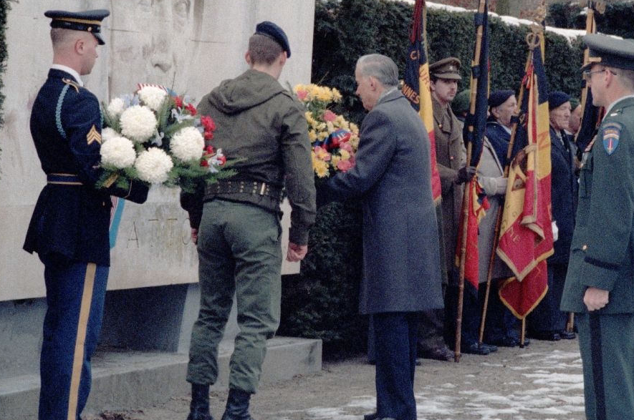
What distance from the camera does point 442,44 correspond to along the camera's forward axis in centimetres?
1100

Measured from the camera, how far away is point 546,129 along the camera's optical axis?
1013 cm

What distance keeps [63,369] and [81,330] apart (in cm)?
21

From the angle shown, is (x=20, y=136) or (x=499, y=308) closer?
(x=20, y=136)

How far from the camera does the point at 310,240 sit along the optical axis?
9239mm

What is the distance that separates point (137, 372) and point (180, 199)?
1.09 m

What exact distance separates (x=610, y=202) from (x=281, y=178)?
2220 mm

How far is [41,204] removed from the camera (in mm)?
6120

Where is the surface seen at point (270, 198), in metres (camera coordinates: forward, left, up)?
(6.79, 0.25, 0.06)

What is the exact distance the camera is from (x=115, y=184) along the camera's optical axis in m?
6.11

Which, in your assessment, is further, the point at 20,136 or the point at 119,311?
the point at 119,311

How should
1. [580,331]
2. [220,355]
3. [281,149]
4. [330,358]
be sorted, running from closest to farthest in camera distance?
[580,331]
[281,149]
[220,355]
[330,358]

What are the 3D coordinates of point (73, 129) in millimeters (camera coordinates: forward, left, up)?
(6008, 1168, 389)

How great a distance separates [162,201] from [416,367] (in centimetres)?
244

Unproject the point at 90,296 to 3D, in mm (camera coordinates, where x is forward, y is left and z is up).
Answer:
(6167, 1114, -427)

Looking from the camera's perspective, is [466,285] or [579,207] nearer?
[579,207]

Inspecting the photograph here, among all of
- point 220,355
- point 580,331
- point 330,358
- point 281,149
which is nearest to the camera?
point 580,331

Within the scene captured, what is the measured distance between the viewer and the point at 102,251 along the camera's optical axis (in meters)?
6.19

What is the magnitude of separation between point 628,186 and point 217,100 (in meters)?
2.59

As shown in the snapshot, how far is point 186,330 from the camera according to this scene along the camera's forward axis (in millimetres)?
8474

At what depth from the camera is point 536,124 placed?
1012cm

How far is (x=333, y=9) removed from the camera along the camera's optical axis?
975 centimetres

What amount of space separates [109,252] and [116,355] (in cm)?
195
